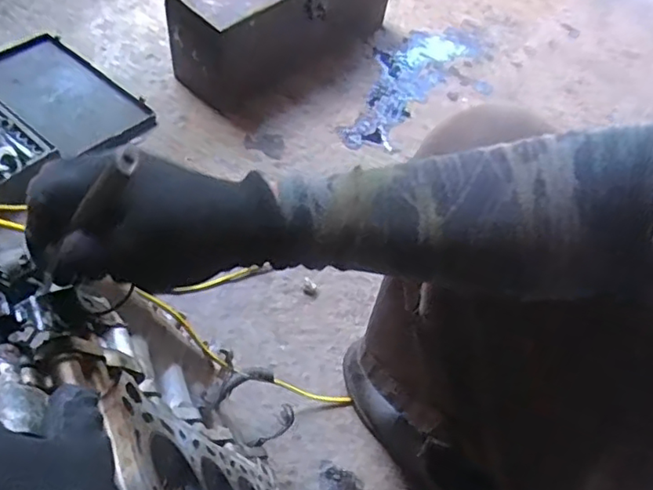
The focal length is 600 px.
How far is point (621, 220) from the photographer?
1.071 feet

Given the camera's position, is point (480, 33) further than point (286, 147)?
Yes

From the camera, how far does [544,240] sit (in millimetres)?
334

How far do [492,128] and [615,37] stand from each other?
1.222 metres

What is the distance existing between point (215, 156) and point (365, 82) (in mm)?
371

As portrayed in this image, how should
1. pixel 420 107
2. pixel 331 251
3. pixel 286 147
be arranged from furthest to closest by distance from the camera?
pixel 420 107, pixel 286 147, pixel 331 251

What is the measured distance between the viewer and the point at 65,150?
0.988 m

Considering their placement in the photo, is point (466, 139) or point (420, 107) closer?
point (466, 139)

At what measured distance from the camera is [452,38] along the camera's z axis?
141.6cm

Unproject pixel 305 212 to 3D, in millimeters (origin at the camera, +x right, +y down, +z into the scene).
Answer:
(-13, -17, 339)

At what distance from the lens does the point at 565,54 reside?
1.422 meters

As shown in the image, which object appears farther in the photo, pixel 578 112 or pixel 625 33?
pixel 625 33

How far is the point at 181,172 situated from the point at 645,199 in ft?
0.798

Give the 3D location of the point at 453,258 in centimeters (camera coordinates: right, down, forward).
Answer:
(7.0, 0.9, 35.4)

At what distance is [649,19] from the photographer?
1.534 meters

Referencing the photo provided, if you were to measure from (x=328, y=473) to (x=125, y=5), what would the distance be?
1.101 metres

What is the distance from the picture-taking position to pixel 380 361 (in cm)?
63.9

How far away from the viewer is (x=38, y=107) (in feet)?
3.648

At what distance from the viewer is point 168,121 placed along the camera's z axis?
3.689 feet

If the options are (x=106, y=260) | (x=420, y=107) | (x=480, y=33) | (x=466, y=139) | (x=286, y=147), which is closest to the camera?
(x=106, y=260)

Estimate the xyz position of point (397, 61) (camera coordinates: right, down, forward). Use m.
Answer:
(0.140, -0.374, 1.329)

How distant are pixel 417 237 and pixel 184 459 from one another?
22.4 cm

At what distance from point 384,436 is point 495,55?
950 millimetres
